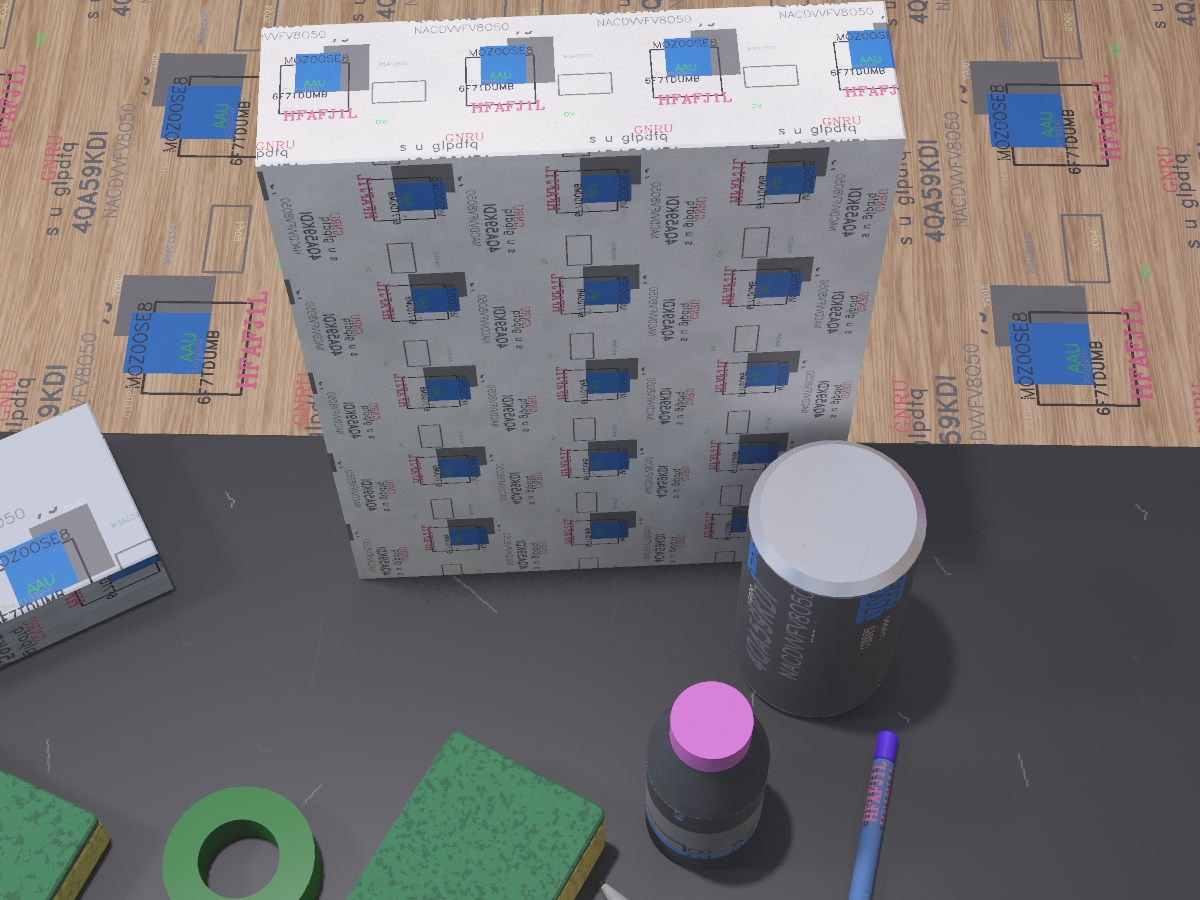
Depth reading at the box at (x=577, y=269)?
26.8 inches.

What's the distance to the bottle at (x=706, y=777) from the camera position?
29.1 inches.

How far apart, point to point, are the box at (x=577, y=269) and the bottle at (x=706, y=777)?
7.7 inches.

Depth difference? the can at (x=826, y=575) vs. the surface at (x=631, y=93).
4.0 inches.

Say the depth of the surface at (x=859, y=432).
73.3 inches.

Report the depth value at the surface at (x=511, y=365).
28.8 inches.

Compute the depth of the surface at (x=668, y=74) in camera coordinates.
25.2 inches.

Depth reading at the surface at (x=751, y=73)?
25.2 inches.

